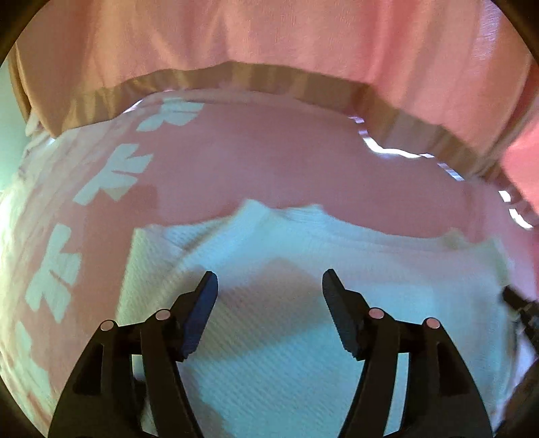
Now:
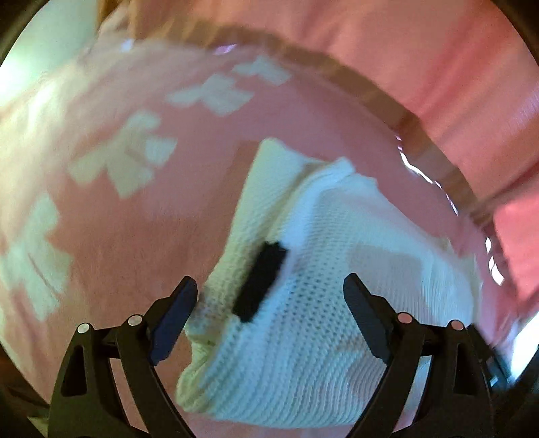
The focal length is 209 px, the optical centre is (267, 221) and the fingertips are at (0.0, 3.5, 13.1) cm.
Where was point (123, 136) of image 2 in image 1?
[48, 257]
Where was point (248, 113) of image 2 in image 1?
[148, 182]
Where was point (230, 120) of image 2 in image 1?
[128, 200]
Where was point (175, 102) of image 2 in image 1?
[82, 199]
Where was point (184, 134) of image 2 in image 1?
[88, 239]
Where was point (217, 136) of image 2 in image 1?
[114, 228]
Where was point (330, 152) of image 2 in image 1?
[254, 189]
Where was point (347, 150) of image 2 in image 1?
[279, 176]
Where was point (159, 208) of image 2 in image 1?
[78, 326]
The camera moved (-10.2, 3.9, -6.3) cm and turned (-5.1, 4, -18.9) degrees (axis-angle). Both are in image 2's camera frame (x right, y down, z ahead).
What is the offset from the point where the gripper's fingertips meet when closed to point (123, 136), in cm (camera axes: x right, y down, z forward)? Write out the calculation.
In image 1: (48, 257)
Lens distortion: too large to triangulate
Estimated depth ≈ 18.2 cm
Right of the camera ≈ -16.6 cm
Down from the camera ≈ -9.7 cm
From the fingertips = (right, down, depth) - fingertips = (-16.6, -9.7, 18.2) - (0.0, 3.5, 13.1) = (-16.6, -13.2, 5.1) cm
Between the fingers? no
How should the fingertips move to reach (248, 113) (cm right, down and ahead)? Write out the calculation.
In image 1: (148, 182)
Lens distortion: too large to triangulate
Estimated depth ≈ 25.7 cm
Right of the camera ≈ -2.6 cm
Down from the camera ≈ -14.7 cm
From the fingertips = (right, down, depth) - fingertips = (-2.6, -14.7, 25.7) - (0.0, 3.5, 13.1) = (-2.6, -18.2, 12.6) cm
Between the fingers? no
